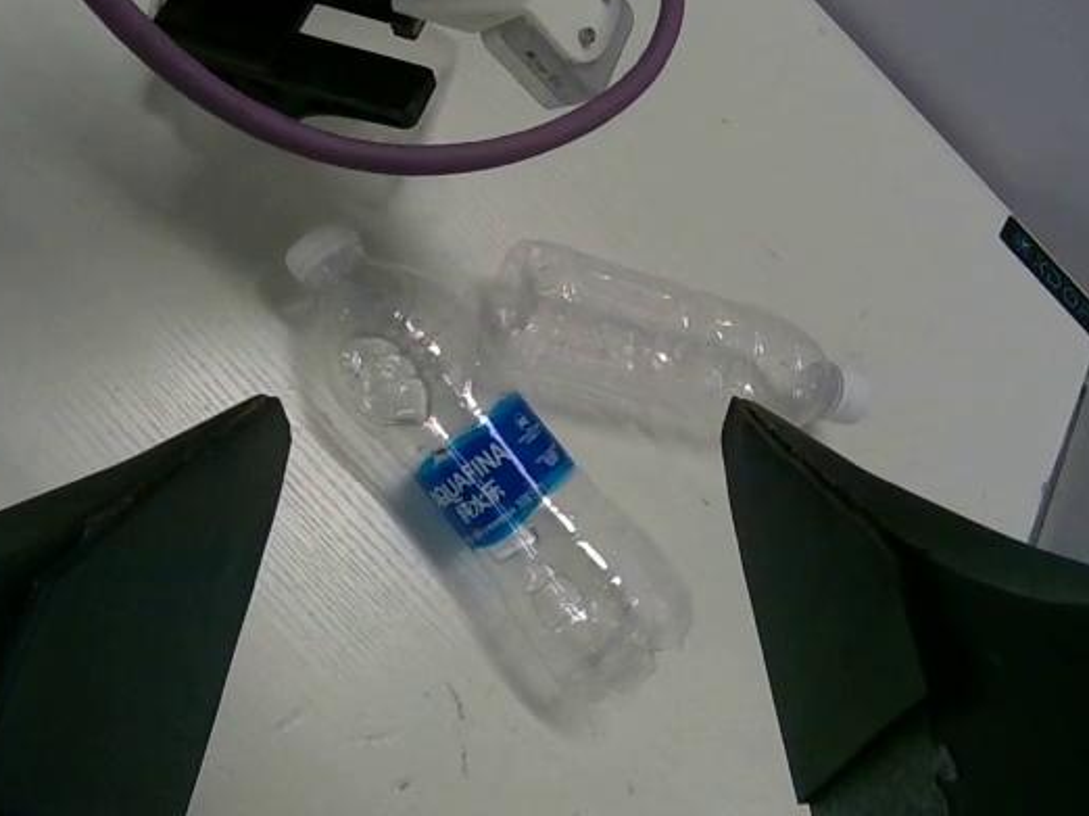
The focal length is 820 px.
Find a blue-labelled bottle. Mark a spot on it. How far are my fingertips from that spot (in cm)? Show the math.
Where the fingertips would meet: pixel (504, 419), depth ≈ 14.9 cm
Blue-labelled bottle: pixel (497, 485), depth ≈ 31.9 cm
Forward = object depth - fingertip depth = 31.9 - 14.9 = 17.0 cm
Right of the fingertips ≈ -1.0 cm
Down from the fingertips ≈ 4.5 cm
Straight-line distance = √(forward² + right² + down²) = √(17.0² + (-1.0)² + 4.5²) = 17.6 cm
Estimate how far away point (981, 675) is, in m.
0.07
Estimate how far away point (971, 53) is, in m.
0.60
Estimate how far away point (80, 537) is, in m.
0.08
